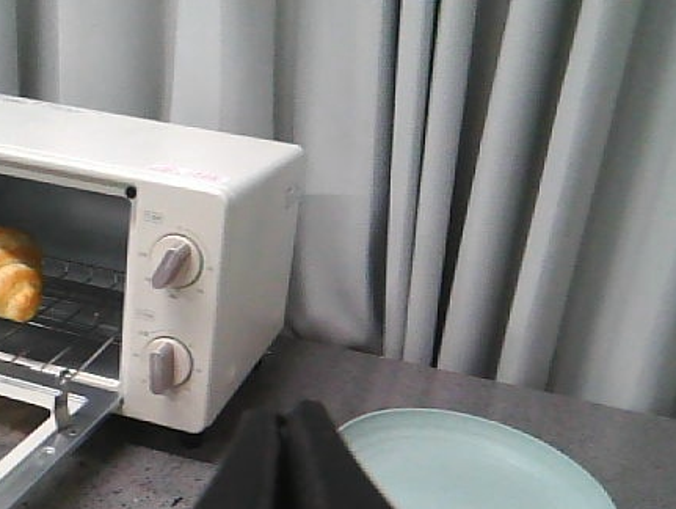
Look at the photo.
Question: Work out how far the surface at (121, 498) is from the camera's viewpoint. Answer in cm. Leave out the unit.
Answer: 50.4

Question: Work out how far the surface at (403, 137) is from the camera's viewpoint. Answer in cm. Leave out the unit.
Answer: 74.0

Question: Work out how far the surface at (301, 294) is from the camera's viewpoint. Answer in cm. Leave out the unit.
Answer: 83.3

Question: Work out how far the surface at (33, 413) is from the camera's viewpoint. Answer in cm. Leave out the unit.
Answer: 58.0

